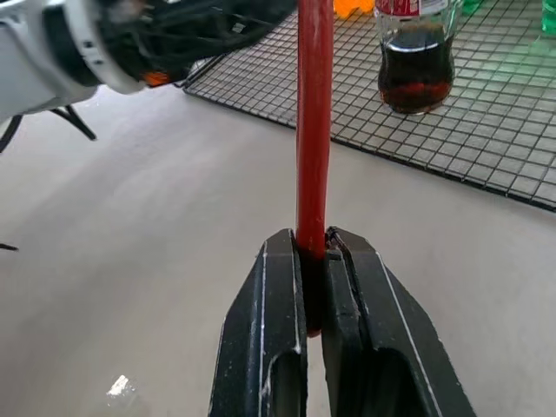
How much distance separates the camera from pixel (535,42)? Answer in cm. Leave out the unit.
26.4
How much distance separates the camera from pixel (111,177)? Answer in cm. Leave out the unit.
33.5
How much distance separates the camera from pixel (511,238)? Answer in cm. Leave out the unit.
18.6
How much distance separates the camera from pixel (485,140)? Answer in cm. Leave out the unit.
22.8
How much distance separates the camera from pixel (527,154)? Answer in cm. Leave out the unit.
21.2
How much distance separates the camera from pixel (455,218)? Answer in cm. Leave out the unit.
20.3
